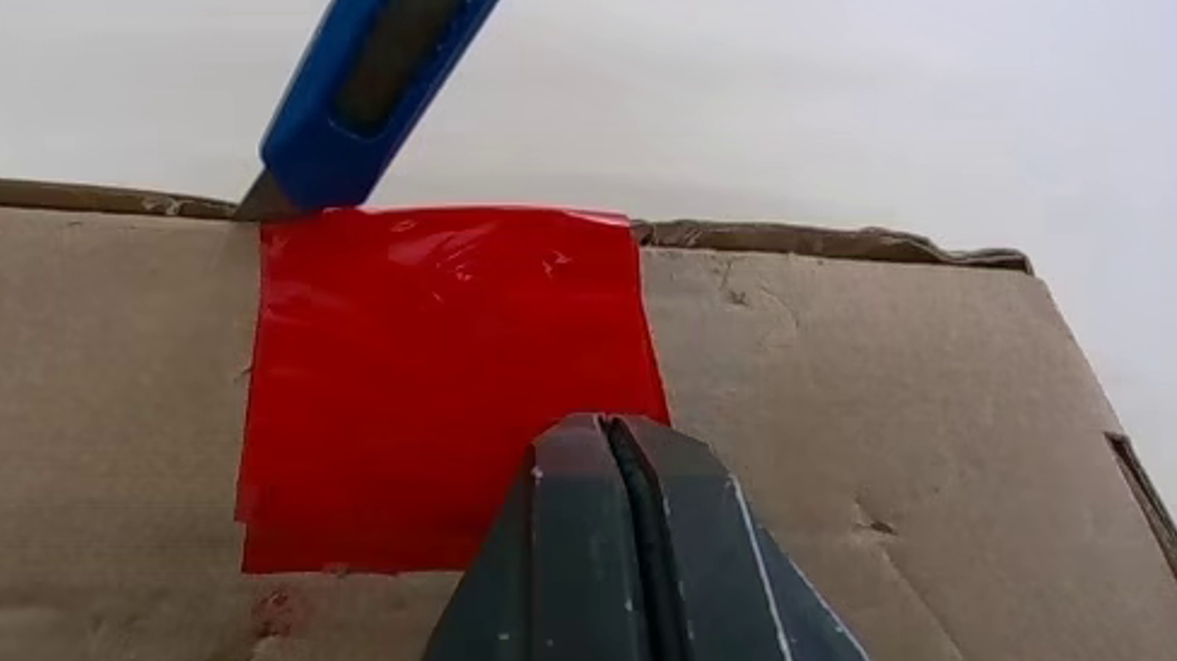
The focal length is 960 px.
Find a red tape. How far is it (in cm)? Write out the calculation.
Location: (428, 338)
Opposite edges: (252, 389), (662, 389)
Size in the image = 662 − 252 = 410 px
Actual size ≈ 4.5 cm
Depth = focal length × actual size / size in the image = 960 × 4.5 / 410 = 10.5 cm
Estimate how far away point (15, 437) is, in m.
0.10
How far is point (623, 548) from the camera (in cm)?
7.2
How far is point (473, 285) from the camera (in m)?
0.11
